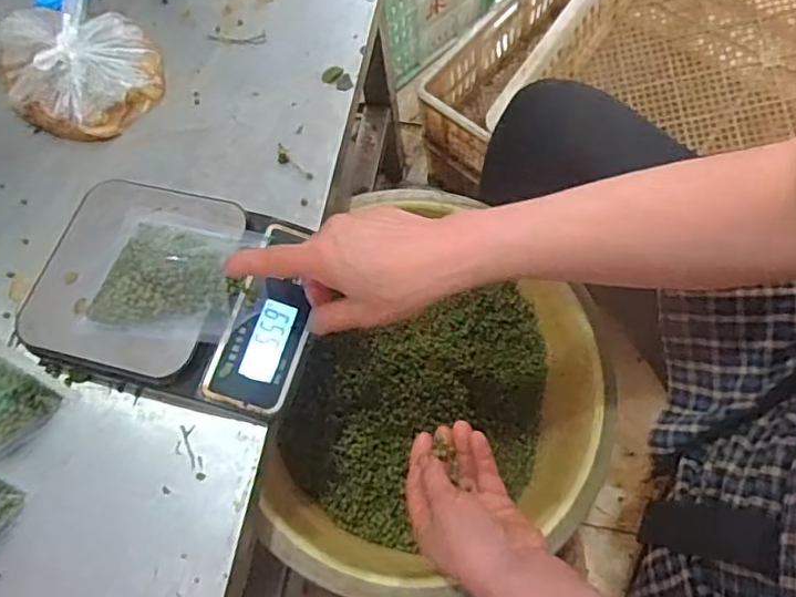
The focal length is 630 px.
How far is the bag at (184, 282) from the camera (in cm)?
46.5
